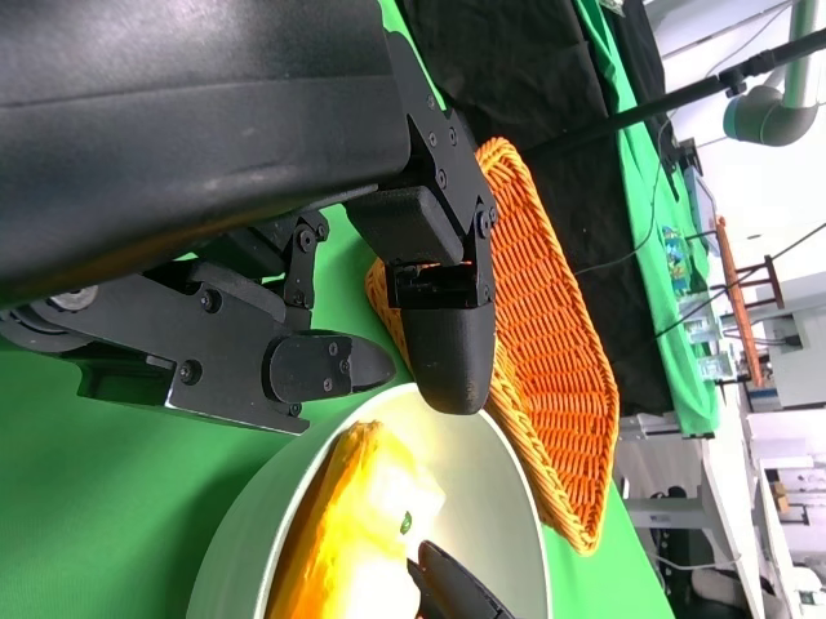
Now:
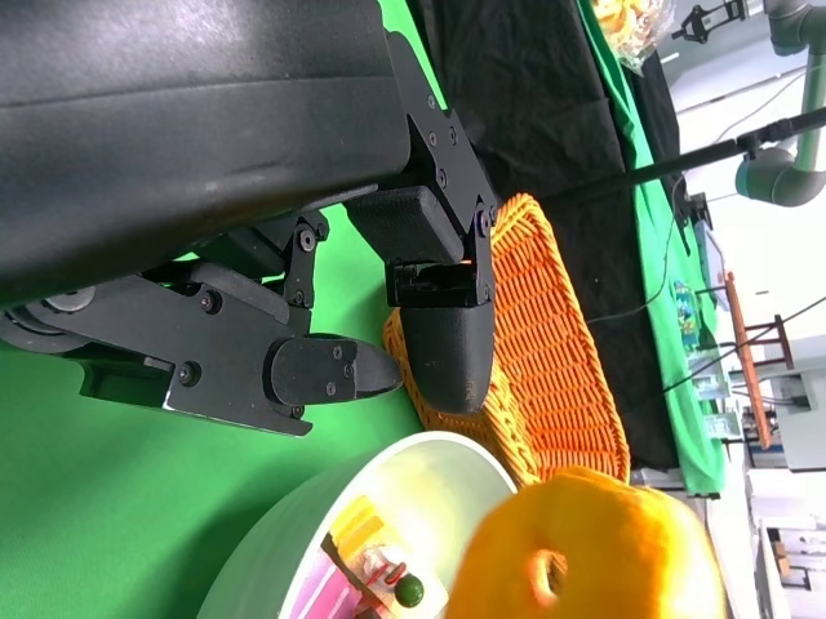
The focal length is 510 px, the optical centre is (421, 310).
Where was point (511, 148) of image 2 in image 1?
[492, 100]
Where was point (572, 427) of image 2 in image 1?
[561, 370]
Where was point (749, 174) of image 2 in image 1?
[737, 115]
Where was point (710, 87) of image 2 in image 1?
[696, 27]
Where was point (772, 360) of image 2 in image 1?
[763, 301]
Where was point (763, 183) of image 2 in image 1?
[751, 124]
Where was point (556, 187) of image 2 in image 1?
[539, 137]
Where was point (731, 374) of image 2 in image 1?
[722, 318]
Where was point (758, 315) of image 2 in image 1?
[749, 258]
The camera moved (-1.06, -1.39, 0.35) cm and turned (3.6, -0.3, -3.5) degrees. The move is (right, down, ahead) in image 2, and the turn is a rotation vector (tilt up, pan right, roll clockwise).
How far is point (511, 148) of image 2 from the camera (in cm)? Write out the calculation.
In image 1: (492, 100)
Lens distortion: small
Corrected for the turn = (492, 100) rotated by (-3.6, 0.3, 3.5) degrees = (504, 141)
Disparity in x = 504 − 511 = -7 px, too small to triangulate
Estimated depth ≈ 81.6 cm
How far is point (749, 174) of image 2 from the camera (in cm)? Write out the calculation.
In image 1: (737, 115)
Lens distortion: small
Corrected for the turn = (737, 115) rotated by (-3.6, 0.3, 3.5) degrees = (744, 170)
Disparity in x = 744 − 749 = -5 px, too small to triangulate
Estimated depth ≈ 130.1 cm
